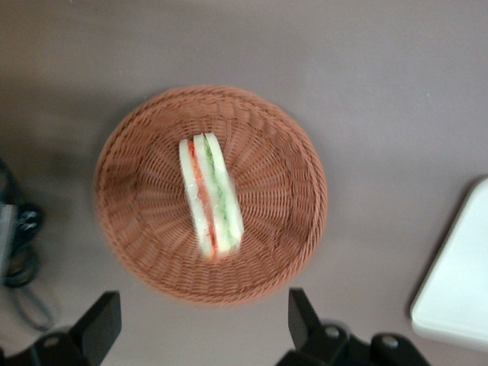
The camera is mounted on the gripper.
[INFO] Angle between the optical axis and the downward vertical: 16 degrees
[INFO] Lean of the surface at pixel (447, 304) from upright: 89 degrees
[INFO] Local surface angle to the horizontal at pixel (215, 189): 44 degrees
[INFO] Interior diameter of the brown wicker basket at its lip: 272 millimetres
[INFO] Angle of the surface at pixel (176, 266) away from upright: 36 degrees
